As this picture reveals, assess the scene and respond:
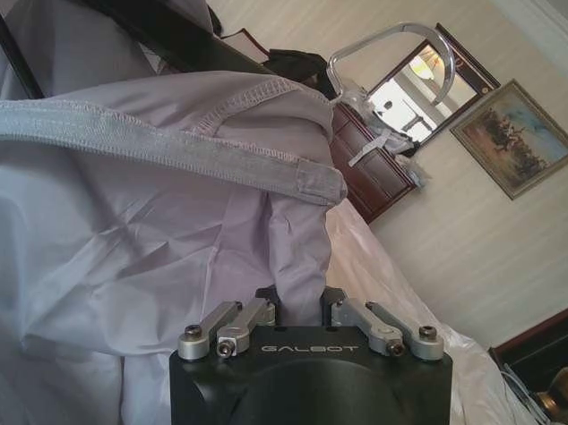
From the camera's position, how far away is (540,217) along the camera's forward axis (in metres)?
2.941

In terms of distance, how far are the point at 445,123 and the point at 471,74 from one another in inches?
17.54

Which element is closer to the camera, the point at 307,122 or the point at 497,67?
the point at 307,122

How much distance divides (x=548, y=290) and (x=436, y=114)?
1781mm

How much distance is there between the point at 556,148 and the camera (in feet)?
9.374

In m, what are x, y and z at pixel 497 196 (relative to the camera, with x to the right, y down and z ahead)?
(1.859, -0.141, 3.039)

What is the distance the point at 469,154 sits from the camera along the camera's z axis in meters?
3.084

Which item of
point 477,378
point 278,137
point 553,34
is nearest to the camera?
point 278,137

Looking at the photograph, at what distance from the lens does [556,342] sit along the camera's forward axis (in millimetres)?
2843

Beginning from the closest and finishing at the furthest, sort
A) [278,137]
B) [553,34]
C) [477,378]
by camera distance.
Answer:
1. [278,137]
2. [477,378]
3. [553,34]

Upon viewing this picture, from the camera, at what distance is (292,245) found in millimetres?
173

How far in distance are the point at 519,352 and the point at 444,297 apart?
70.6cm

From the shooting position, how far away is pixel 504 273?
120.86 inches

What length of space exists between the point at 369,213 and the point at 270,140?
2882 millimetres

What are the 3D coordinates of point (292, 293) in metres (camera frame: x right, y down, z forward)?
(0.004, 0.040, 0.171)

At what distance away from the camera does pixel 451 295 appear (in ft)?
10.609

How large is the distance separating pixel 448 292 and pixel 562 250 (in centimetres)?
95.7

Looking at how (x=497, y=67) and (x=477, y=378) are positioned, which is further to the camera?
(x=497, y=67)

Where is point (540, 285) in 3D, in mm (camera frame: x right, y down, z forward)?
(2197, 629, 2980)

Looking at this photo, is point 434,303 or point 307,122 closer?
point 307,122

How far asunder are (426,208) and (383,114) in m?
0.961

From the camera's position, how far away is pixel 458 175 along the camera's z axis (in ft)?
10.275

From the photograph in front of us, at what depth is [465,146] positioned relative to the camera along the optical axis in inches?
121.30
